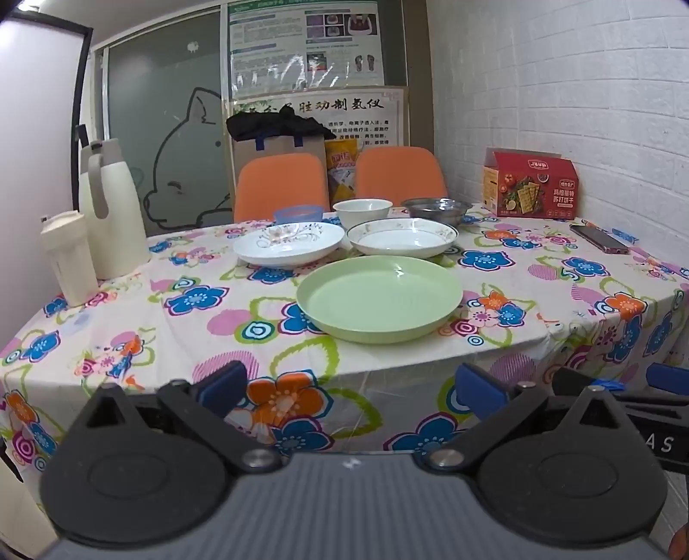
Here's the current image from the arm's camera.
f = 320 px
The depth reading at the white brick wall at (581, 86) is 52.9 centimetres.
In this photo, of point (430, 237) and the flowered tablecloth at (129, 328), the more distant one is point (430, 237).
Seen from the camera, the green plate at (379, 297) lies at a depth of 36.4 centimetres.
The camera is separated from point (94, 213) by 39.3 centimetres.
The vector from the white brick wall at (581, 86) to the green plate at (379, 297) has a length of 75.6 centimetres.
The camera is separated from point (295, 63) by 131.1 centimetres.
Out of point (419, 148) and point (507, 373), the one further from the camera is point (419, 148).
